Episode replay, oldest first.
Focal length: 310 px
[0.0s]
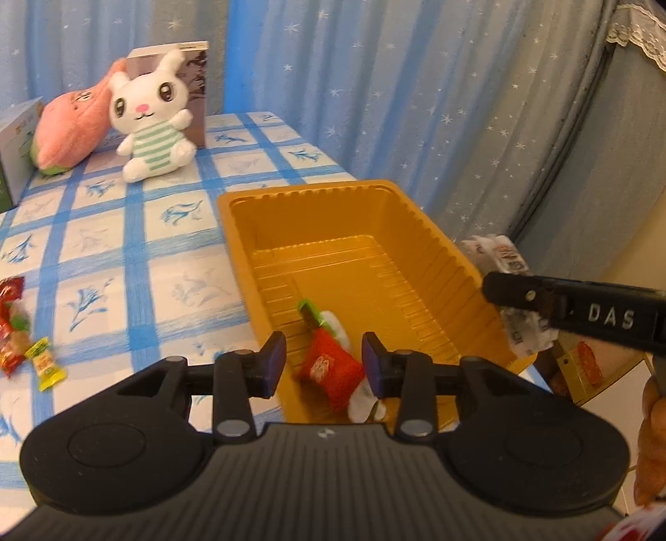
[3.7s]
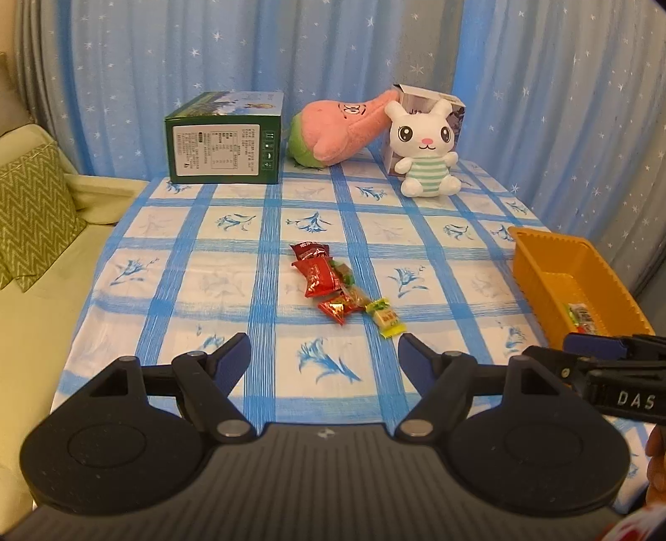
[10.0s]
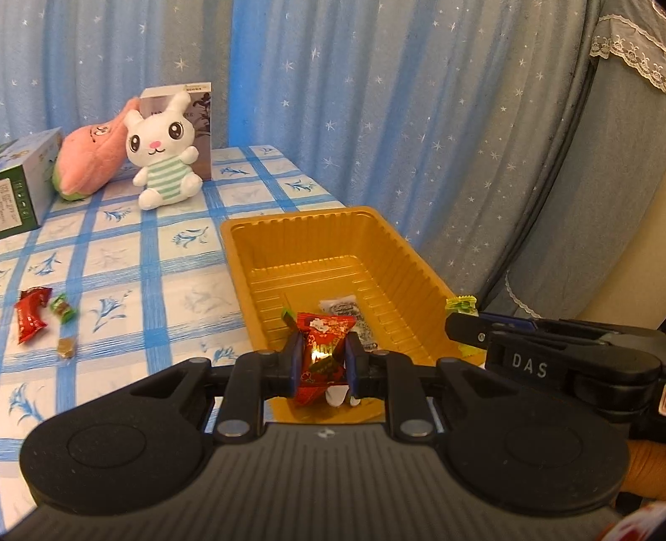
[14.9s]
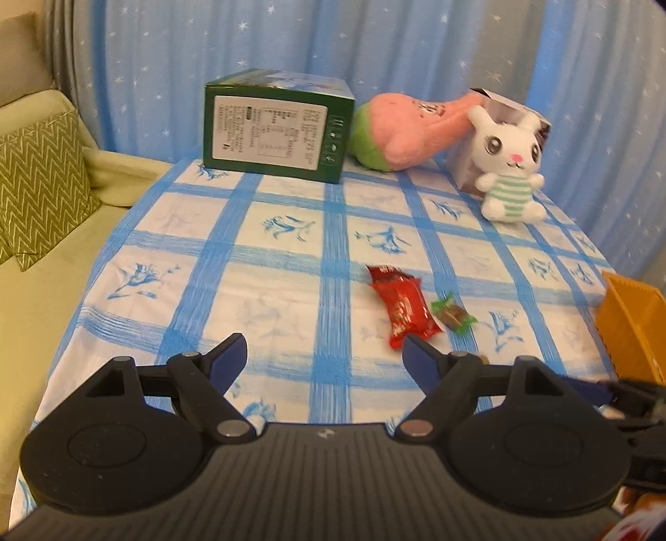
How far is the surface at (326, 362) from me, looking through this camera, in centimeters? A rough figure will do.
Depth: 23 cm.
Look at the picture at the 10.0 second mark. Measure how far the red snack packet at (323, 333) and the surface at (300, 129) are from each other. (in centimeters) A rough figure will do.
About 75 cm, straight-line.
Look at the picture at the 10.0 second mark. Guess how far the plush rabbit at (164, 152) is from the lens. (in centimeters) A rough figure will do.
I'd estimate 43 cm.
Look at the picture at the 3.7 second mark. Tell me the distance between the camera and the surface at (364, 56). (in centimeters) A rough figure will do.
Roughly 70 cm from the viewpoint.
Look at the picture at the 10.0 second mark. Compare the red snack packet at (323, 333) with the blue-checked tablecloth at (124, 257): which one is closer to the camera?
The red snack packet is nearer.
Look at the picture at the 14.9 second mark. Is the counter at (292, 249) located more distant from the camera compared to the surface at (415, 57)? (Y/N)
N
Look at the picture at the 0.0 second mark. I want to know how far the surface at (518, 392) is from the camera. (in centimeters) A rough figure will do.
Its depth is about 7 cm.
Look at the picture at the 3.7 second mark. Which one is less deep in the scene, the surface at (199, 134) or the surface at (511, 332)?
The surface at (511, 332), by the look of it.
